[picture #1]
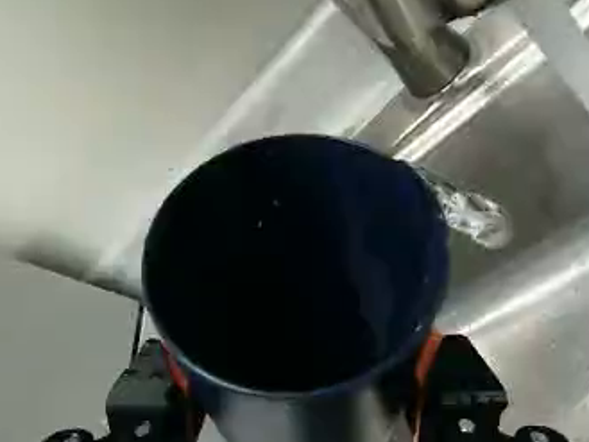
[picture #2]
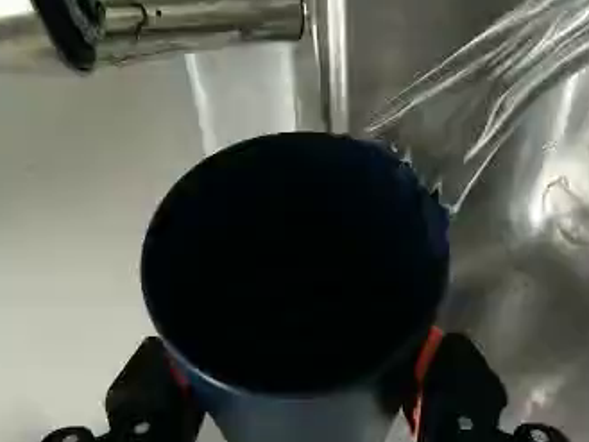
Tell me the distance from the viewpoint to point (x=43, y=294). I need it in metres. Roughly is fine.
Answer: About 0.50 m.
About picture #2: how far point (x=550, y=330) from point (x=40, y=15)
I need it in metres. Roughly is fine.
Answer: About 0.41 m.
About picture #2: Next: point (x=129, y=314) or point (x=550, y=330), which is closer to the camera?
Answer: Point (x=550, y=330).
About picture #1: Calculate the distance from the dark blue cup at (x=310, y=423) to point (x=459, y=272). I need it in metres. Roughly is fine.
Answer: About 0.38 m.
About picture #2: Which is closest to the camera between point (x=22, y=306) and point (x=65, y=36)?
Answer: Point (x=65, y=36).
